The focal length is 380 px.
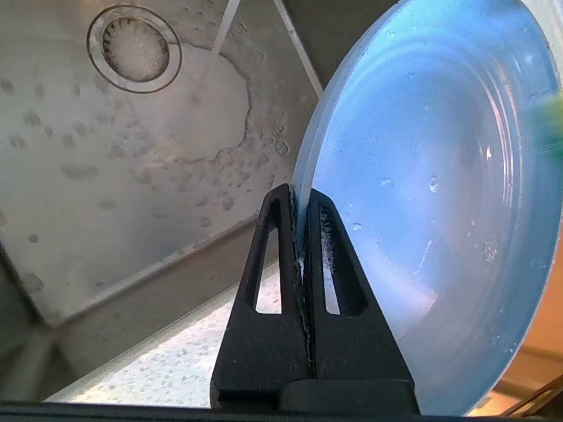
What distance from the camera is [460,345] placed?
0.675ft

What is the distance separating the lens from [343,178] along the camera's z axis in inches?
6.30

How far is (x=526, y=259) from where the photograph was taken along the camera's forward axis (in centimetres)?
21.9

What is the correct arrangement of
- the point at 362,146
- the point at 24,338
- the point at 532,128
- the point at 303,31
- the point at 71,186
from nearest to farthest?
1. the point at 362,146
2. the point at 532,128
3. the point at 24,338
4. the point at 71,186
5. the point at 303,31

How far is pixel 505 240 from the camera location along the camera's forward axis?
223 millimetres

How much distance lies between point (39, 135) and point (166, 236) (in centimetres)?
18.2

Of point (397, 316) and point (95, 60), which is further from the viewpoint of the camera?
point (95, 60)

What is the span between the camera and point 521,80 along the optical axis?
20.0 cm

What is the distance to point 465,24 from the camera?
16.9 centimetres

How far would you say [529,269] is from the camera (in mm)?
218

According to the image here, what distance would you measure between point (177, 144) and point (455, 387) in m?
0.40

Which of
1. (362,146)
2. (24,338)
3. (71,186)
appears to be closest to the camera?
(362,146)

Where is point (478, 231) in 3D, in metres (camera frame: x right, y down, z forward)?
(0.111, 0.011, 0.220)

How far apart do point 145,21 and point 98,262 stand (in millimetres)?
310

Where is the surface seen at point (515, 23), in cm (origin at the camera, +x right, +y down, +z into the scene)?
(10.4, -8.4, 17.5)

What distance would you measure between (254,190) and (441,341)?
354mm

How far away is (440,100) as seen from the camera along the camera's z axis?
18.5cm

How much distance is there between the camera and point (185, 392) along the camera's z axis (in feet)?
0.85

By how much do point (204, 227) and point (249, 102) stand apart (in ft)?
0.61

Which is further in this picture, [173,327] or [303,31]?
[303,31]

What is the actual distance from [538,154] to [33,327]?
1.423 ft

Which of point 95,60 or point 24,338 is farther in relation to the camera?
point 95,60

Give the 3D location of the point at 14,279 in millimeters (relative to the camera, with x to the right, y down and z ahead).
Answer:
(-272, 70, 366)
